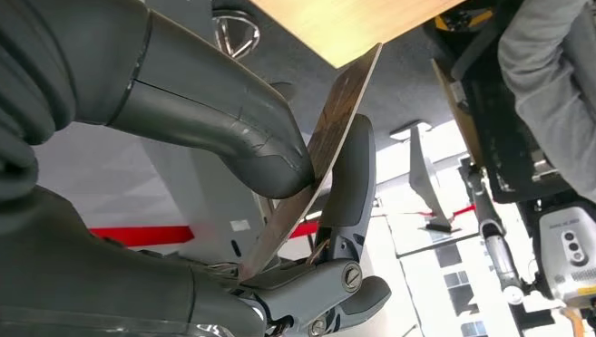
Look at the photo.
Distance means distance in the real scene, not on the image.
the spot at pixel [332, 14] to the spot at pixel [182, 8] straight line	39.1 inches.
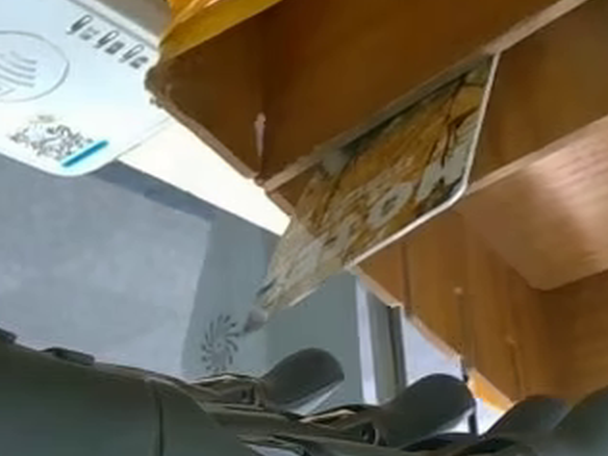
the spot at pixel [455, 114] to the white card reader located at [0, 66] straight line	5.7 inches.
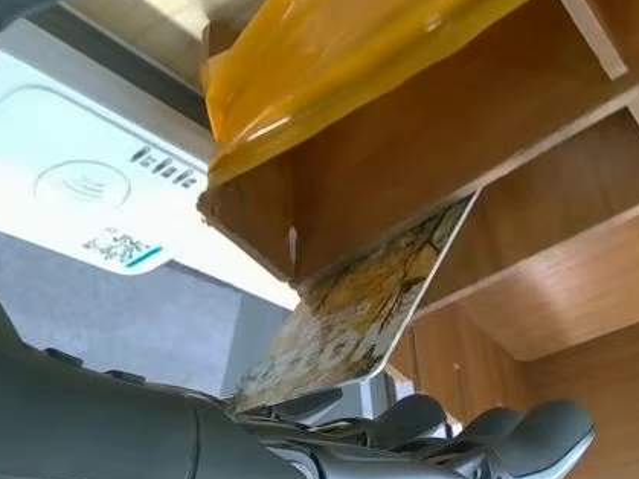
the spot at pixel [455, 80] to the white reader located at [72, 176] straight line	5.1 inches.
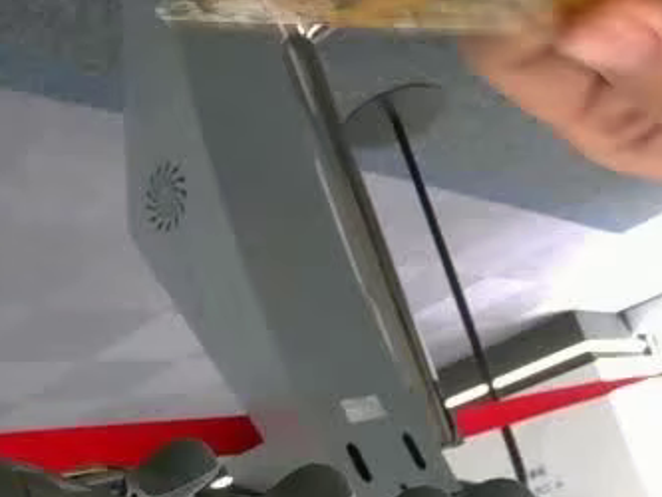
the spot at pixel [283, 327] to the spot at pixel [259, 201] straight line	7.5 inches.
